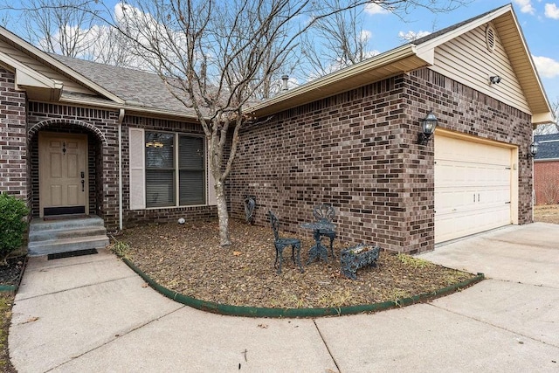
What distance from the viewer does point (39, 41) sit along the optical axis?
12.8 meters

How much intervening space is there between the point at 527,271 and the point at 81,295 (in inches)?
238

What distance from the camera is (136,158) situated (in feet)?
25.3

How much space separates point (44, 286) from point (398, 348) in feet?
14.3

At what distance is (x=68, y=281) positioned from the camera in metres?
4.34

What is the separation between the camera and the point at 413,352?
252cm

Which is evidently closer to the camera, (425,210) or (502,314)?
(502,314)

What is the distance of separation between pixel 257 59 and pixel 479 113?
4.95 m

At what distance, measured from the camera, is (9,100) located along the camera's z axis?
17.9 ft

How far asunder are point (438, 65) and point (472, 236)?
377cm

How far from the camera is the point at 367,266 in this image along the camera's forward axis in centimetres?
451

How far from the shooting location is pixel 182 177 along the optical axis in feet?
28.1

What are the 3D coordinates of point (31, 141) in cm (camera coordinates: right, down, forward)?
(-528, -97, 665)

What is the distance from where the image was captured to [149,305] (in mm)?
3531

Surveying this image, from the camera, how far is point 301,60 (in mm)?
9086

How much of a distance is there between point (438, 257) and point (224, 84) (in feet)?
21.9

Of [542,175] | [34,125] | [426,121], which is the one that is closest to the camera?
[426,121]

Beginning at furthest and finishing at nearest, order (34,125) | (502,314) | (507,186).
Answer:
(507,186) → (34,125) → (502,314)

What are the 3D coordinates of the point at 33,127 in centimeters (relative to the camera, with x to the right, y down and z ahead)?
(-491, -119, 625)

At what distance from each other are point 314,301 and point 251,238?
11.4 ft

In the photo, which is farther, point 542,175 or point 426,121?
point 542,175

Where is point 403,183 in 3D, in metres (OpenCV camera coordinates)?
(2.02, -0.06, 5.07)

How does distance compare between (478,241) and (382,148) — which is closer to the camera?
(382,148)
